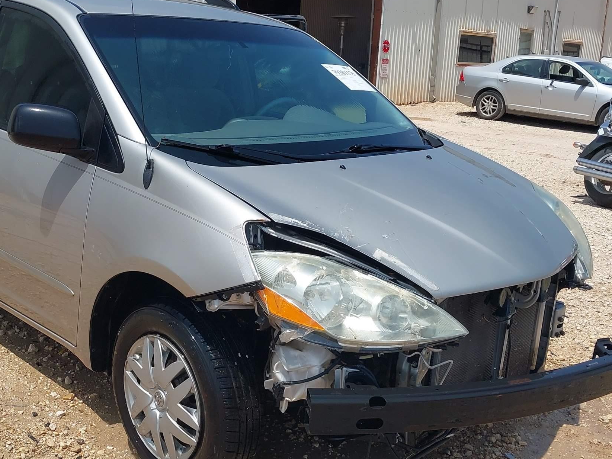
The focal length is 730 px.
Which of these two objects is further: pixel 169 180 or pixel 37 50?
pixel 37 50

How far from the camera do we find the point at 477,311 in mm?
2767

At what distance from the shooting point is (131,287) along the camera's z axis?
2965 mm

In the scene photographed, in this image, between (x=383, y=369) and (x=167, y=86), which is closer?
(x=383, y=369)

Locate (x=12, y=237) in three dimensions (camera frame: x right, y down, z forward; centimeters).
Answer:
(-137, 4, 333)

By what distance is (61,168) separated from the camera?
121 inches

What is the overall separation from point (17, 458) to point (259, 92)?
200 cm

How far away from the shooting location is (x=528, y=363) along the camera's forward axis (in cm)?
315

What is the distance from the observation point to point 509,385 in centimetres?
258

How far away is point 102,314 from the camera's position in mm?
3035

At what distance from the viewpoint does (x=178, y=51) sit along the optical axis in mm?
3406

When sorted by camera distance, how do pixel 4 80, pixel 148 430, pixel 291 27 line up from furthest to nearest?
pixel 291 27
pixel 4 80
pixel 148 430

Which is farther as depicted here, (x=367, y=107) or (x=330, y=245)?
(x=367, y=107)

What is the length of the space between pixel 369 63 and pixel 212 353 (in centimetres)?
1649

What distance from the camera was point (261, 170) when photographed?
2.82 metres

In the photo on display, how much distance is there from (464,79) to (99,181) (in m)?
15.9

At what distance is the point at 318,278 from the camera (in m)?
2.45

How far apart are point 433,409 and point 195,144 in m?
1.37

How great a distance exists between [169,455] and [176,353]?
444mm

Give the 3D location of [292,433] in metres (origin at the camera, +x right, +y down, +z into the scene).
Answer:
(-0.07, 0.95, 3.43)

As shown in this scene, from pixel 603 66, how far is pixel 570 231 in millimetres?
14538

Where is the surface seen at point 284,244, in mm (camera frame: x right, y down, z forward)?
(-79, 54, 2577)

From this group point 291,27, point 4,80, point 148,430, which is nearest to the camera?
point 148,430
